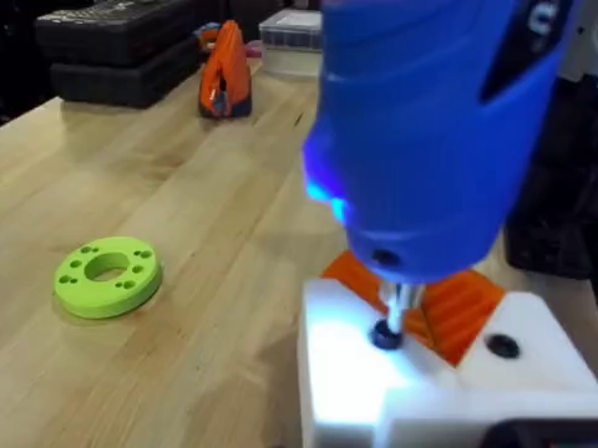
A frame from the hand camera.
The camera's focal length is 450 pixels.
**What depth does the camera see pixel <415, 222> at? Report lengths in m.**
0.114 metres.

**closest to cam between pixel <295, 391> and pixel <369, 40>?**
Pixel <369, 40>.

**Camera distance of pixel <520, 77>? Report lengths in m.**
0.095 metres.

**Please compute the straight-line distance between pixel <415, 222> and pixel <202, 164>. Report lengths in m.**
0.491 metres.

